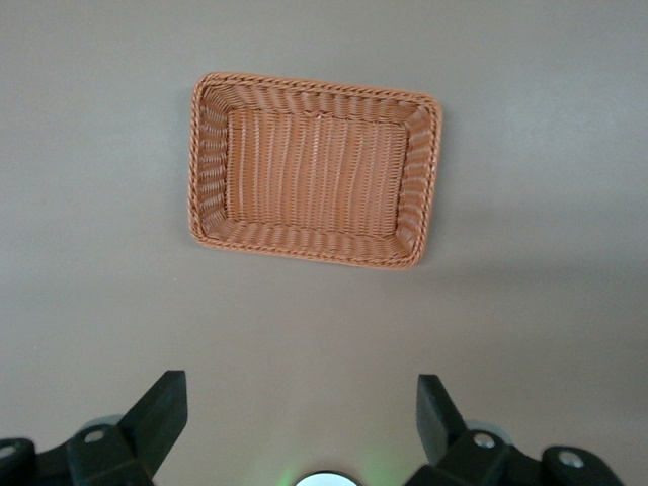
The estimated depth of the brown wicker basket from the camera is 603 mm.
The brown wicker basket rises 60 mm from the tabletop.
